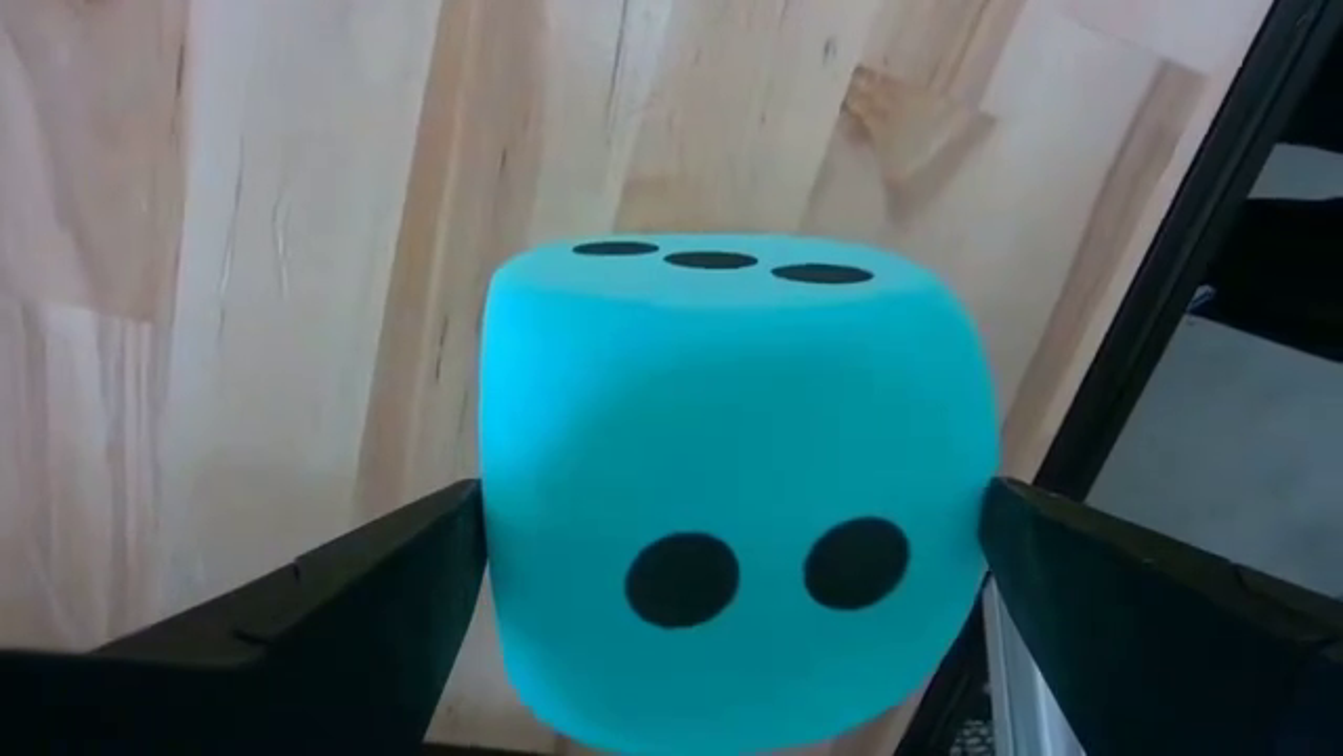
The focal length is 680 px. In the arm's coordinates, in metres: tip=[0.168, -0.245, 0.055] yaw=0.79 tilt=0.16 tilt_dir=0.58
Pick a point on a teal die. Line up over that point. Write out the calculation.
Teal die: pixel (733, 473)
Going straight down, the gripper lands at: (740, 502)
Gap right in the image ≈ -0.003 m
Gap up in the image ≈ 0.011 m
Image right, in the arm's axes = (cos(yaw), sin(yaw)) = (cos(0.79), sin(0.79)) = (0.704, 0.710)
Image up, in the arm's axes = (-sin(yaw), cos(yaw)) = (-0.710, 0.704)
Move = gap right * image right + gap up * image up = -0.003 * (0.704, 0.710) + 0.011 * (-0.710, 0.704) = (-0.010, 0.006) m
Target = tip + move = (0.168, -0.245) + (-0.010, 0.006) = (0.158, -0.239) m
Length of the move = sqrt((-0.010)^2 + 0.006^2) = 0.012 m
Lined up before moving (within 0.02 m)? 0.012 < 0.02, so yes
